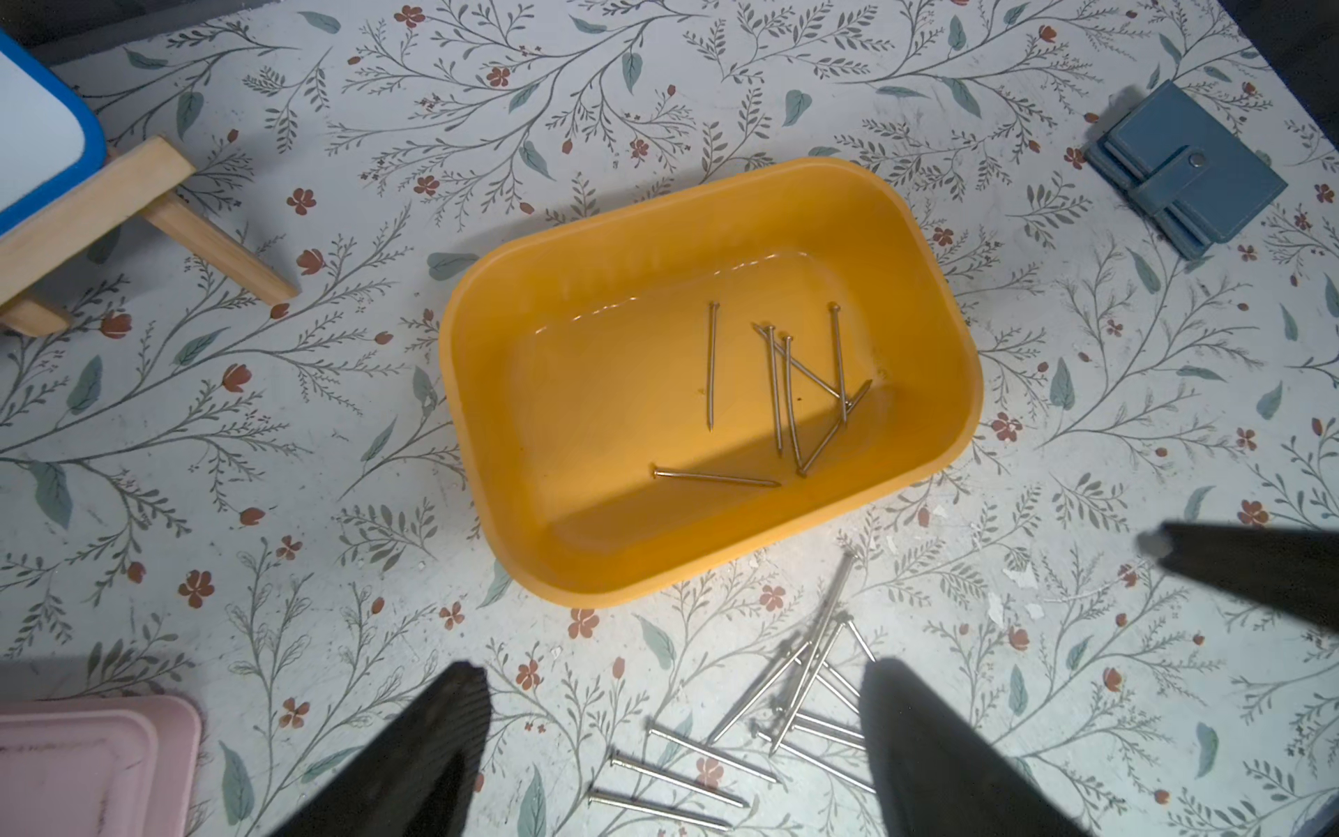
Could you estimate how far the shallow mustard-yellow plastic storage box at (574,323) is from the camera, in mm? roughly 280 mm
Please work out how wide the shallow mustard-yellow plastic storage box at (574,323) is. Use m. roughly 0.16 m
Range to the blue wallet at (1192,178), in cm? roughly 32 cm
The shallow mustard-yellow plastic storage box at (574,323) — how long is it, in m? roughly 0.24 m
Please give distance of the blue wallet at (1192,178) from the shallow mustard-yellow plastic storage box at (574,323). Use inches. roughly 17 in
